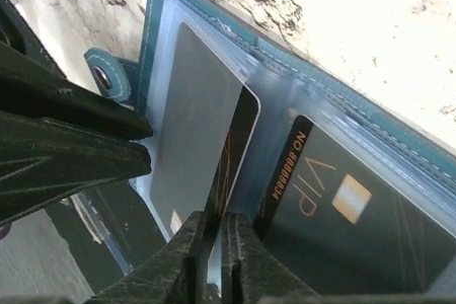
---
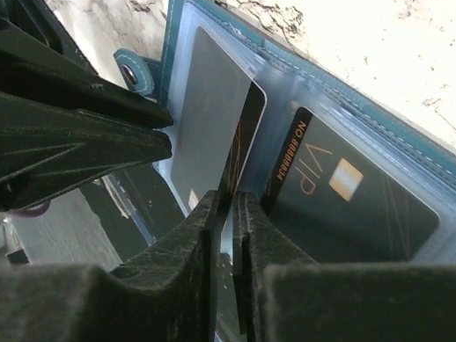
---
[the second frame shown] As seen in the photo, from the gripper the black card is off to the right.
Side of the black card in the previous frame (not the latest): right.
